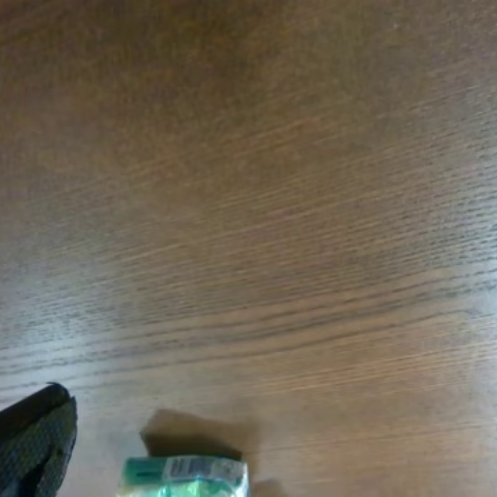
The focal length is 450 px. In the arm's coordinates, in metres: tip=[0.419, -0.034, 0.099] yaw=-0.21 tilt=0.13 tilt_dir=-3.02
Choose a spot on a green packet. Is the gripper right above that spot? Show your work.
Green packet: pixel (185, 475)
Where the gripper would land: (318, 218)
Offset right in the image ≈ -0.070 m
Offset up in the image ≈ -0.156 m
Image right, in the arm's axes = (cos(yaw), sin(yaw)) = (cos(-0.21), sin(-0.21)) = (0.978, -0.208)
Image up, in the arm's axes = (-sin(yaw), cos(yaw)) = (0.208, 0.978)
Move = offset right · image right + offset up · image up = -0.070 · (0.978, -0.208) + (-0.156) · (0.208, 0.978) = (-0.101, -0.138) m
Goal = tip + move = (0.419, -0.034) + (-0.101, -0.138) = (0.318, -0.172) m
Length of the move = √((-0.101)² + (-0.138)²) = 0.171 m
Lined up (within 0.02 m)? 0.171 ≥ 0.02, so no
